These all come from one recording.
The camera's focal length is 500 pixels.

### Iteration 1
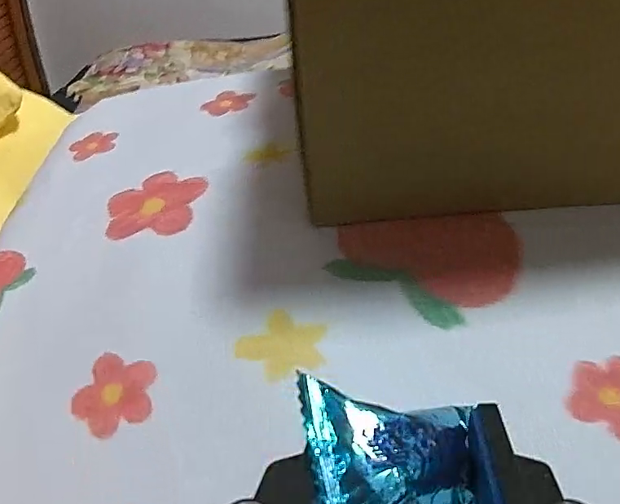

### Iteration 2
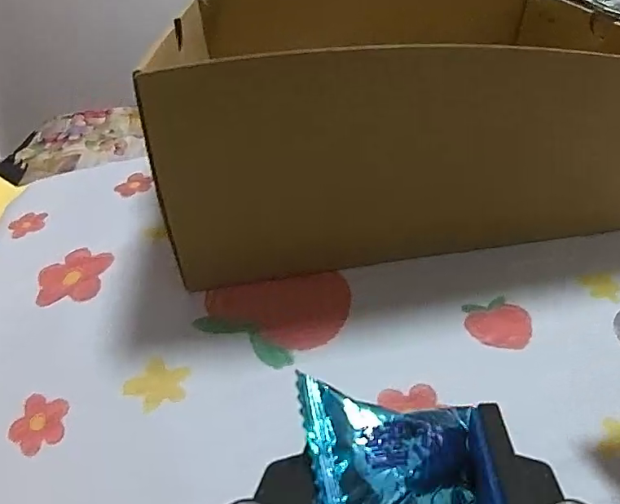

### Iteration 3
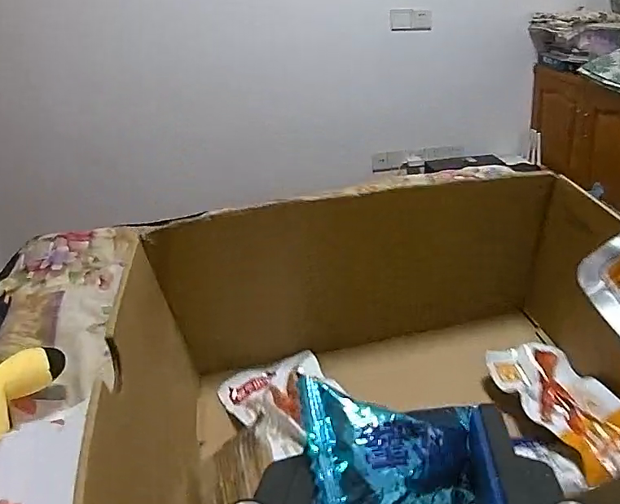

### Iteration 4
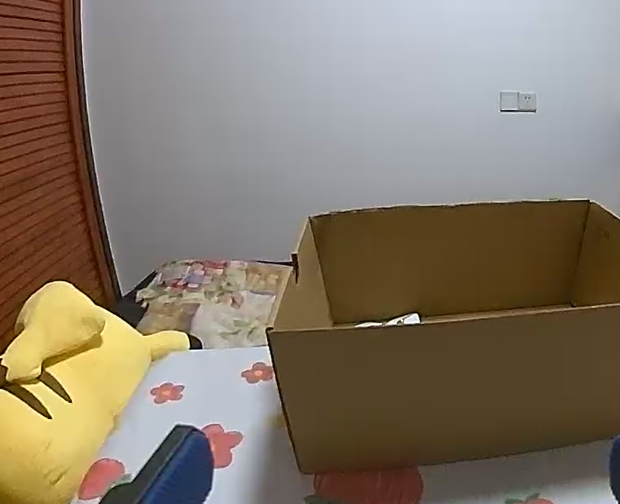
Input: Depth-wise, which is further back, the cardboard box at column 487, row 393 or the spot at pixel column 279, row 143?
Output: the spot at pixel column 279, row 143
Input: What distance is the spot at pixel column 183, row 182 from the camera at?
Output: about 222.3 cm
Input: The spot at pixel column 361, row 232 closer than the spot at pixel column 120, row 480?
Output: no
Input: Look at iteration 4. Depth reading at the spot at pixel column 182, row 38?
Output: about 200.9 cm
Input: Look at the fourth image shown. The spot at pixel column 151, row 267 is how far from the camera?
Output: about 237.6 cm
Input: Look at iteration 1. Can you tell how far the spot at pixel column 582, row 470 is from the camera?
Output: about 12.4 cm
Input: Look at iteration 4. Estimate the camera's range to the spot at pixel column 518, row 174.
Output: about 209.2 cm
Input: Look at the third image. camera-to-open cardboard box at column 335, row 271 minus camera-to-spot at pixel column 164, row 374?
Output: about 6.0 cm
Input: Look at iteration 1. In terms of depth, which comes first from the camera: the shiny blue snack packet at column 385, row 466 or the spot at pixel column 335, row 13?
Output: the shiny blue snack packet at column 385, row 466
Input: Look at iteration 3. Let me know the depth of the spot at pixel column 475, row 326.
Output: about 38.2 cm
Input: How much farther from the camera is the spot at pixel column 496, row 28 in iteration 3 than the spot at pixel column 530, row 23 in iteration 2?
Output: 148.6 cm
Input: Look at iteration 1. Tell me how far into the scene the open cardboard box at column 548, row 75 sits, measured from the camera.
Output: about 16.1 cm
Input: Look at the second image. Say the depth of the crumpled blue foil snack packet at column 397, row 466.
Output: about 9.5 cm
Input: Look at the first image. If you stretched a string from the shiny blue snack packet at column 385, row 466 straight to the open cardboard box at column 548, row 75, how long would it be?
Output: about 14.7 cm
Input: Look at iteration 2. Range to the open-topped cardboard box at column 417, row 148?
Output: about 22.8 cm
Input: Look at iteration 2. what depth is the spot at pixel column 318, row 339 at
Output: about 23.4 cm
